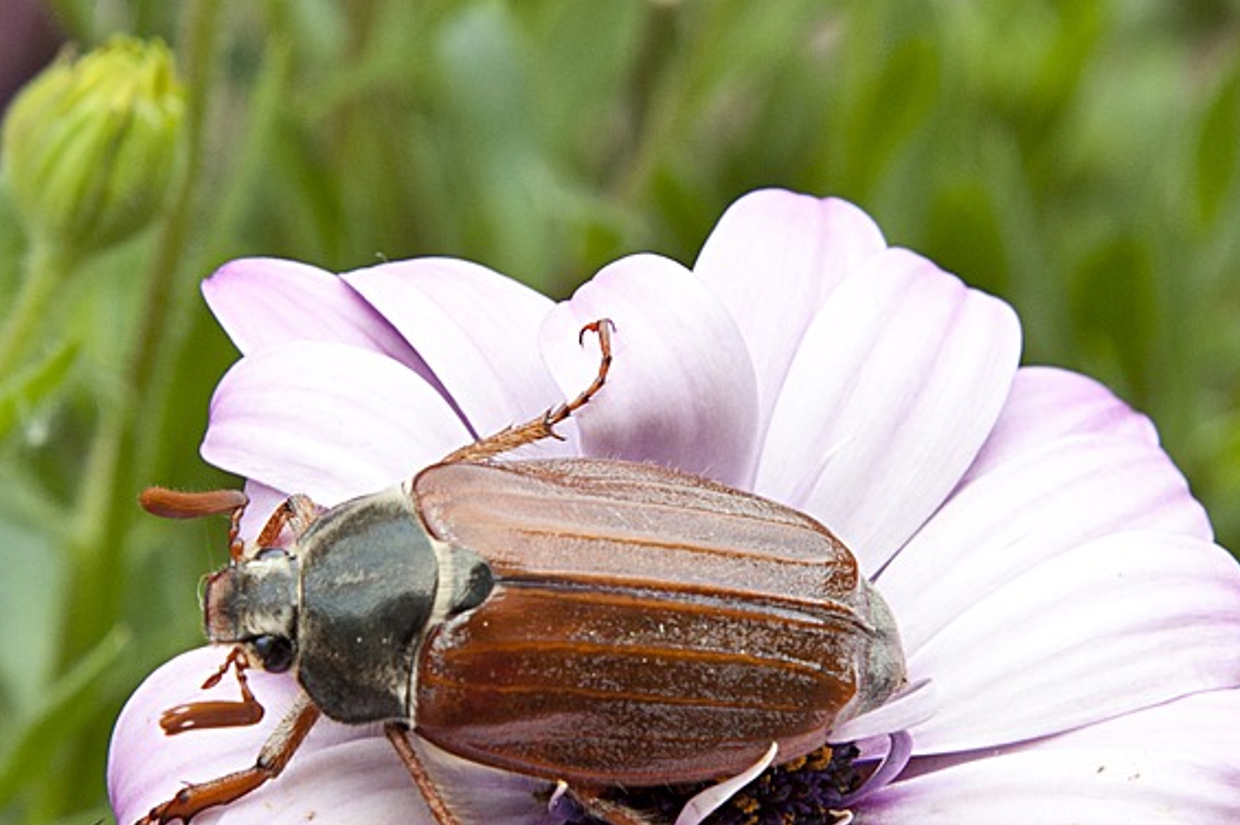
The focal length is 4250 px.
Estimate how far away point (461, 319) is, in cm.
18.1
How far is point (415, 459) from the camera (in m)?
0.177
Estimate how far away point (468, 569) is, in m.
0.171
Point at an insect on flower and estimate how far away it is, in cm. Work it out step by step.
Pixel: (547, 639)
Edges: (205, 606), (903, 674)
Size in pixels = √((903 - 205)² + (674 - 606)²) = 701 px
True size ≈ 2.8 cm
Depth = focal length · true size / size in pixels = 4250 · 2.8 / 701 = 17.0 cm
